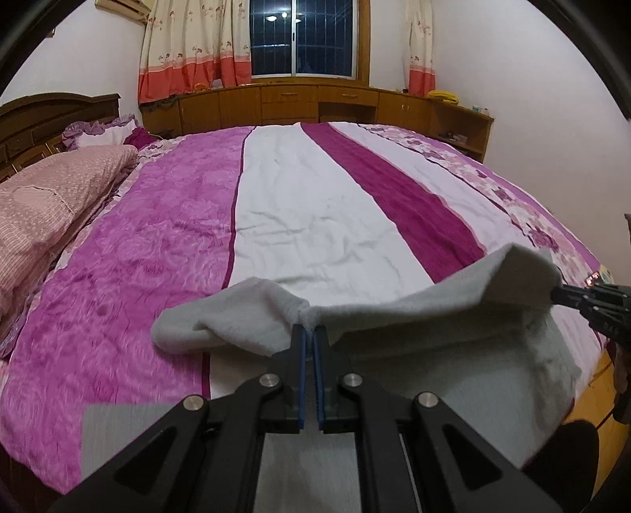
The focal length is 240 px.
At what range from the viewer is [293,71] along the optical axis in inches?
83.86

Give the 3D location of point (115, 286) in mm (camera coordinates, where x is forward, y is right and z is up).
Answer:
(267, -296, -40)

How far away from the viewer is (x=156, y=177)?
609mm

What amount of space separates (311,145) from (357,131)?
0.460m

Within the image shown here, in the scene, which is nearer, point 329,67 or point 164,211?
point 164,211

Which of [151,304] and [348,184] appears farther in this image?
[348,184]

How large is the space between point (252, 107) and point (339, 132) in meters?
1.221

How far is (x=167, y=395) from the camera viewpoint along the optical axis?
0.549 ft

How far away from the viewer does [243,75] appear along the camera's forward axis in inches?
73.73

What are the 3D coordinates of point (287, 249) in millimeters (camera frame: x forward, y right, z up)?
(365, -43, 11)

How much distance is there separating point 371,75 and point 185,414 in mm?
3100

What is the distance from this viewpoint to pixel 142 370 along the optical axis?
0.179 m

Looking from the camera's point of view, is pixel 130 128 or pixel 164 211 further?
pixel 130 128

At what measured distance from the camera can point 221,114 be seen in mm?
1814

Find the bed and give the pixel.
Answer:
(299, 205)

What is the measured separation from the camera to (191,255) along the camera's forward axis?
13.86 inches

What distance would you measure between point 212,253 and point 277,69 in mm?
2731

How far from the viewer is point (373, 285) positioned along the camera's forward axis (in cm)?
30.6
